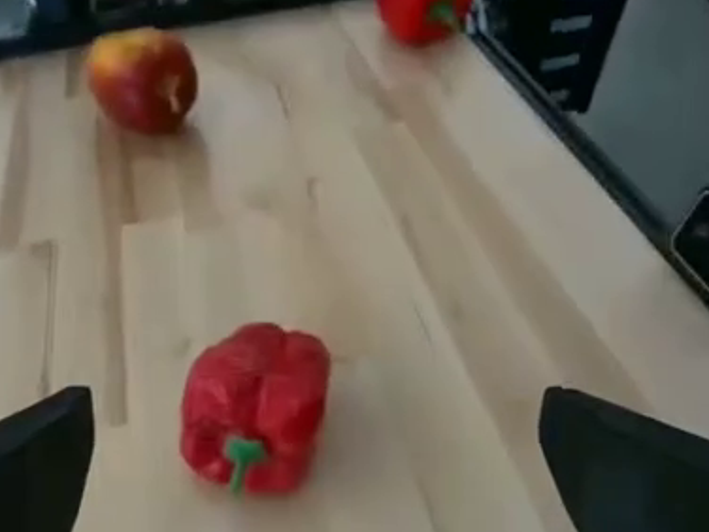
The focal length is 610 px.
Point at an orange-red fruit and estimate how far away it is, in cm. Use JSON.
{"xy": [142, 80], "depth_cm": 43.9}
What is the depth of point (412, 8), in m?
0.51
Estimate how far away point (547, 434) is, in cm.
10.6
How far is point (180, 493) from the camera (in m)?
0.29
